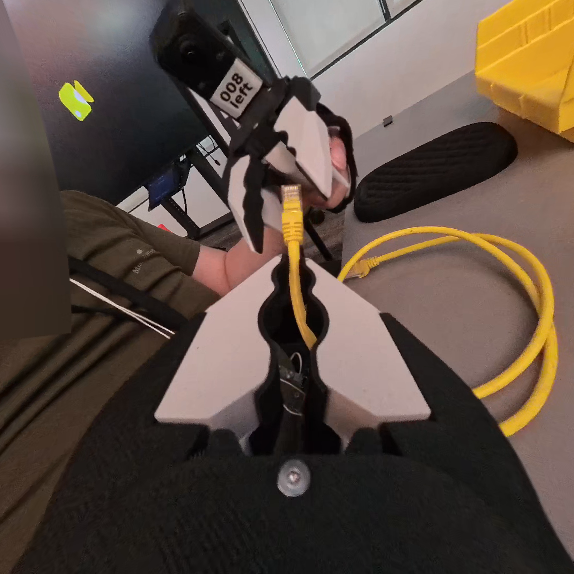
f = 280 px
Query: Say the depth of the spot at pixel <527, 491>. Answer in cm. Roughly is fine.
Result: 5 centimetres
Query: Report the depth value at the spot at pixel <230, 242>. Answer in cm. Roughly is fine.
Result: 290 centimetres
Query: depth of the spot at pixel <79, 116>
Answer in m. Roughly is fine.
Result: 1.44 metres
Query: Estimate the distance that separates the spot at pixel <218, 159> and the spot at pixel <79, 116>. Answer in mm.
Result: 1170 millimetres
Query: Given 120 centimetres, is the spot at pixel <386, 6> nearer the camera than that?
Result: no
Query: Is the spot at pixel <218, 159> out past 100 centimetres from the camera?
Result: yes
